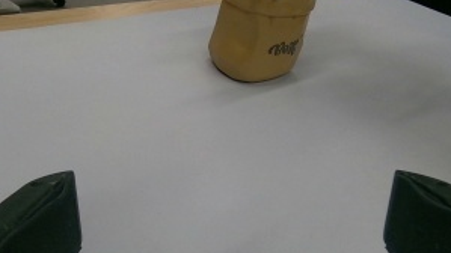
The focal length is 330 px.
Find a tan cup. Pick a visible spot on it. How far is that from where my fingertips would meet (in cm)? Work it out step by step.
Where the fingertips would meet: pixel (226, 186), depth ≈ 11.4 cm
Tan cup: pixel (260, 24), depth ≈ 25.9 cm
Forward = object depth - fingertip depth = 25.9 - 11.4 = 14.5 cm
Right of the fingertips ≈ 4.0 cm
Down from the fingertips ≈ -11.8 cm
Distance = √(forward² + right² + down²) = √(14.5² + 4.0² + (-11.8)²) = 19.1 cm
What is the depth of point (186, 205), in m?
0.187
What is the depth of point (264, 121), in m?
0.255
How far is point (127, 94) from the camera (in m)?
0.262
